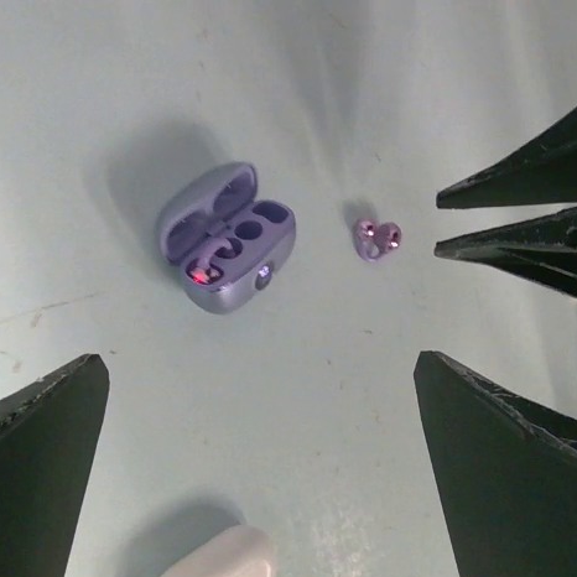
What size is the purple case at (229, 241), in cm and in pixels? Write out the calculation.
Real size ≈ 5.8 cm
Edge pixels: (185, 187), (267, 286)
Apparent size = √((267 − 185)² + (286 − 187)²) = 129 px
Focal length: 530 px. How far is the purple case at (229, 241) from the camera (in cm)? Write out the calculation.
Depth = focal length × real size ÷ apparent size = 530 × 5.8 ÷ 129 = 23.8 cm
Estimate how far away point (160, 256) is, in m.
0.24
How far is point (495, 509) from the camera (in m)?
0.10
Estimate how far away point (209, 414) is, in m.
0.26
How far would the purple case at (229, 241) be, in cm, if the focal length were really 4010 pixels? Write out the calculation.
Depth = focal length × real size ÷ apparent size = 4010 × 5.8 ÷ 129 = 180.3 cm
